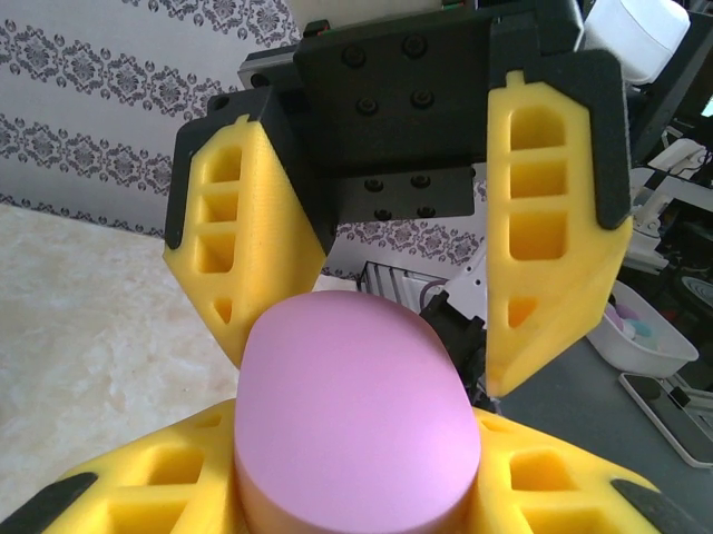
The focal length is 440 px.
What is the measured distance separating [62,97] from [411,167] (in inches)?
27.47

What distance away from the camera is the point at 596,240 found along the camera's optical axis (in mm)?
80

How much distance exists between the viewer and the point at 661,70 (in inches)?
13.58

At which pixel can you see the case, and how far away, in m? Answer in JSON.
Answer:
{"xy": [354, 406], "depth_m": 0.070}

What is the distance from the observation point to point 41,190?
2.321 feet

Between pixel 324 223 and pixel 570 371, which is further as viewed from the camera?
pixel 570 371

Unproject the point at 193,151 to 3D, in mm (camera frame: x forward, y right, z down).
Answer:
(116, -41, -32)

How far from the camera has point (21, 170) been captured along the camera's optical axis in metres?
0.688

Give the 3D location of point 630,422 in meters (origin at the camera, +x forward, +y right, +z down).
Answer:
(0.641, 0.416, 0.224)

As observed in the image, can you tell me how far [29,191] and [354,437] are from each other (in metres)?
0.842

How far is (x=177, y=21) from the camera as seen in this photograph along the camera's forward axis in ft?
1.949

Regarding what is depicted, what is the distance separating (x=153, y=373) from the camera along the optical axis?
469 mm

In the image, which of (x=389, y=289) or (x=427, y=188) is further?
(x=389, y=289)

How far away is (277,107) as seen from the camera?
12.3cm

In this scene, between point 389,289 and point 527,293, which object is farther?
point 389,289

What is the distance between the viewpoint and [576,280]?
80 millimetres

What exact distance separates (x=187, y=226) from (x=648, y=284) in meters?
1.501

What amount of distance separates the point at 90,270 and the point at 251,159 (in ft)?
1.846
